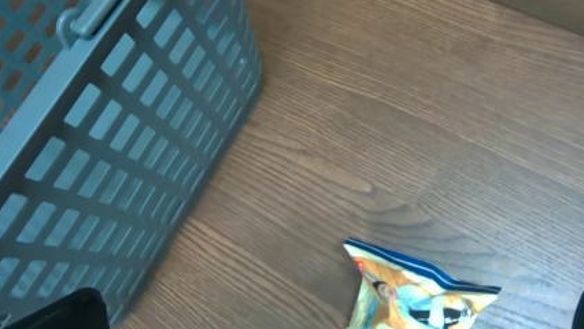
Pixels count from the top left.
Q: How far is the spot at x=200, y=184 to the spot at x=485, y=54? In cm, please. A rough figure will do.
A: approximately 33 centimeters
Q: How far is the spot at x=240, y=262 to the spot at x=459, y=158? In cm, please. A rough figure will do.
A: approximately 25 centimeters
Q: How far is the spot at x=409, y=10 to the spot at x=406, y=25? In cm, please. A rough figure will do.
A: approximately 2 centimeters
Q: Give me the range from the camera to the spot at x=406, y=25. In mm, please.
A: approximately 501 millimeters
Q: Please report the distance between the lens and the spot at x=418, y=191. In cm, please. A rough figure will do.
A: approximately 44 centimeters
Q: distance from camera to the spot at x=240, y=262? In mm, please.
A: approximately 459 millimeters
